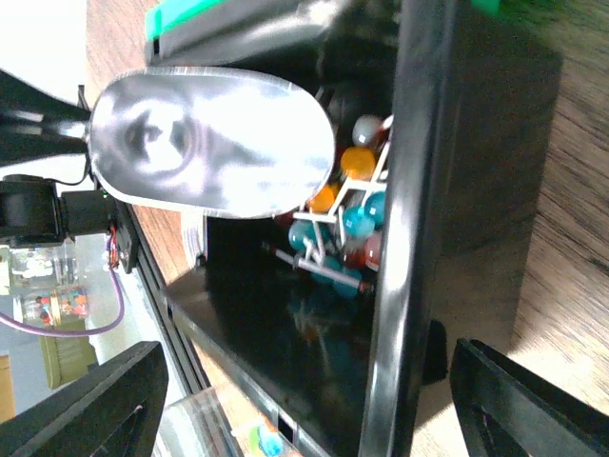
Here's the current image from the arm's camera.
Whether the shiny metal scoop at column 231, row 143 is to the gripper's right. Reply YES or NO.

NO

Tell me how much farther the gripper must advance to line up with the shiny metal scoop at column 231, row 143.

94 mm

